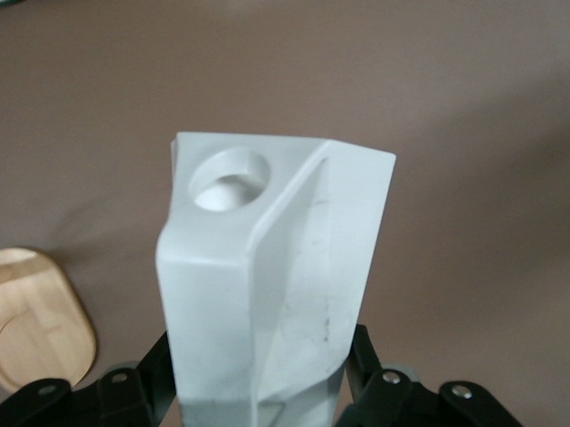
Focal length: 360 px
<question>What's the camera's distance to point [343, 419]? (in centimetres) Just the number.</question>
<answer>8.5</answer>
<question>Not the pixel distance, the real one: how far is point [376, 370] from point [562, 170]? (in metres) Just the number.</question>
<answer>0.684</answer>
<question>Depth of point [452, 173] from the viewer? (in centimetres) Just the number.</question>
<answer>58.1</answer>
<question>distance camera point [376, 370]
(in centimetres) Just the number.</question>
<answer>11.6</answer>
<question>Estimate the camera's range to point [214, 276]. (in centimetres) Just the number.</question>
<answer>9.5</answer>
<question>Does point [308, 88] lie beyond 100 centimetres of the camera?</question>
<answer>no</answer>
